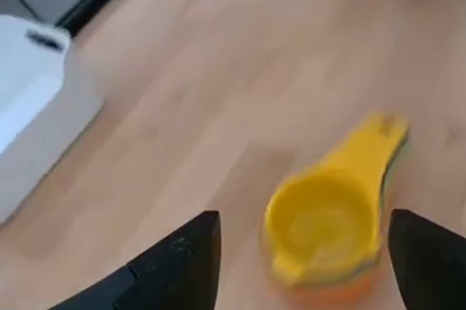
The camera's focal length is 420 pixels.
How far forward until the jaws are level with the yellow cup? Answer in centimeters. 16.8 cm
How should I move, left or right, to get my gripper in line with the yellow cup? Right
